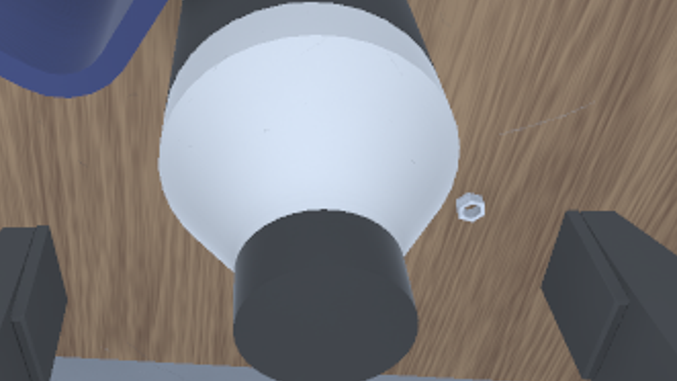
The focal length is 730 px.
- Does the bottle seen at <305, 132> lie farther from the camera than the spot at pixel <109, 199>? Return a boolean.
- false
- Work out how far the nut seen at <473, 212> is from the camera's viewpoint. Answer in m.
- 0.297 m, roughly.
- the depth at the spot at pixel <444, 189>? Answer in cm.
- It's about 15.4 cm away.
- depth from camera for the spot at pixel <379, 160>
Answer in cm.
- Roughly 13.1 cm from the viewpoint.
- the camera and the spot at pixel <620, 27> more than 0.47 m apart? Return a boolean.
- false
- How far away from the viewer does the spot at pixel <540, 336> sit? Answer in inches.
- 13.9 in or so.
